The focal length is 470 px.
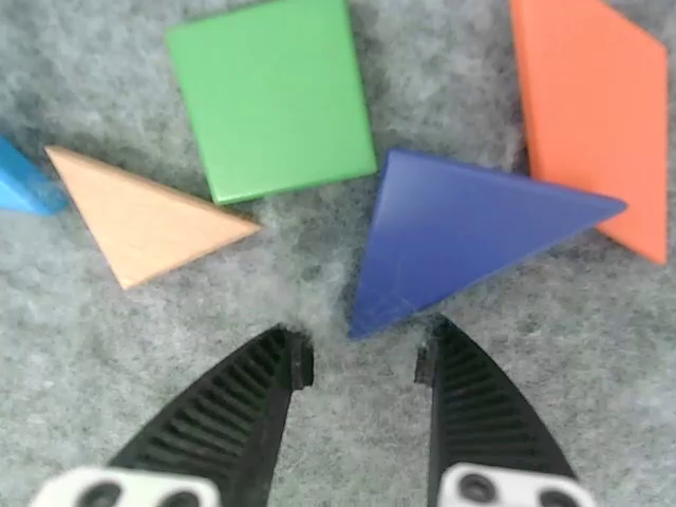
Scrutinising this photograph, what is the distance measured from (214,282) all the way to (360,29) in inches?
2.66

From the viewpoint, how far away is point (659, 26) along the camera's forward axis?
0.326 feet

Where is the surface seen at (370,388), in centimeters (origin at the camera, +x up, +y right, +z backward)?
(-3.6, 0.6, -12.9)

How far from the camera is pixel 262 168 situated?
100 millimetres

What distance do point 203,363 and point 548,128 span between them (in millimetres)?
101

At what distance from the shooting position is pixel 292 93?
0.096 metres

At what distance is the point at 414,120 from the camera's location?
0.106 metres

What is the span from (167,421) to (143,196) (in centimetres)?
4.8

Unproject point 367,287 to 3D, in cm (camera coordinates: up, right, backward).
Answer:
(-0.8, 0.5, -11.2)

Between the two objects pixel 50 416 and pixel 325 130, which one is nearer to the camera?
pixel 325 130

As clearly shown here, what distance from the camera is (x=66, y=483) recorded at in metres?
0.070

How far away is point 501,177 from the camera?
0.318ft

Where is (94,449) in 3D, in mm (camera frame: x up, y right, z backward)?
(-55, -72, -135)

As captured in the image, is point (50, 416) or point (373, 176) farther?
point (50, 416)

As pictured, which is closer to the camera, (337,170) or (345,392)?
(337,170)

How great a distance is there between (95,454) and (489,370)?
0.112 meters

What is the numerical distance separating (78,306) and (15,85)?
0.053 meters

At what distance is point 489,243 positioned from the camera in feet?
0.336

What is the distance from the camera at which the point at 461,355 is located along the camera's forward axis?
109mm

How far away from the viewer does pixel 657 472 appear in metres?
0.139

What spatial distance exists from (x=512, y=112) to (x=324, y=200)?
46 mm
